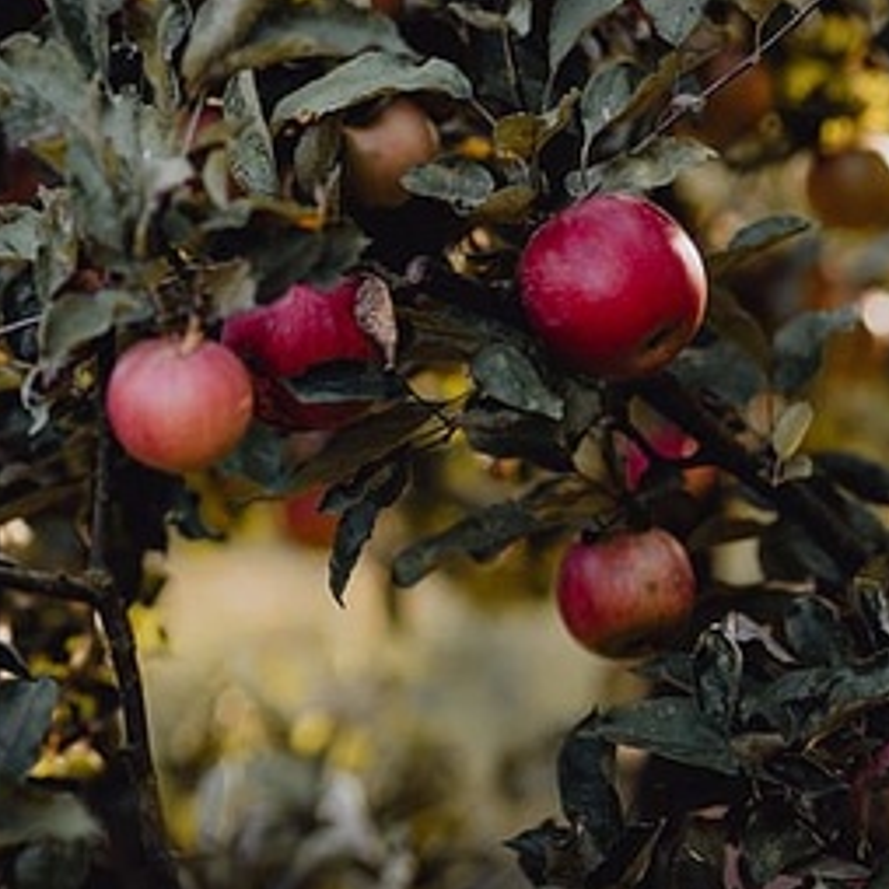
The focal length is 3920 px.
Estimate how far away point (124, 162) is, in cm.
140.7
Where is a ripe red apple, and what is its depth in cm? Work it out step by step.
Position in the image: (614, 285)
Edge pixels: (533, 236), (694, 337)
Size in pixels = sqrt((694 - 533)**2 + (337 - 236)**2) = 190 px
True size ~ 7.2 cm
Depth = focal length * true size / size in pixels = 3920 * 7.2 / 190 = 148.5 cm
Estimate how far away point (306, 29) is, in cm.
143.5
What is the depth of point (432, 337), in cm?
153.4
